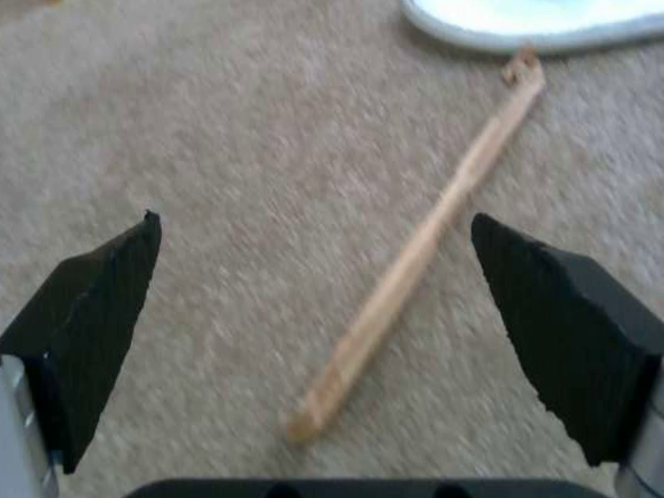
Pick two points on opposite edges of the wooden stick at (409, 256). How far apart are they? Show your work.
True span ~ 25.3 cm
Edges: (293, 440), (536, 58)
Span in the image = sqrt((536 - 293)**2 + (440 - 58)**2) = 453 px
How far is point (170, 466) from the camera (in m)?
0.168
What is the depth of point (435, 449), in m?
0.157
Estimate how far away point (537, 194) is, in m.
0.219
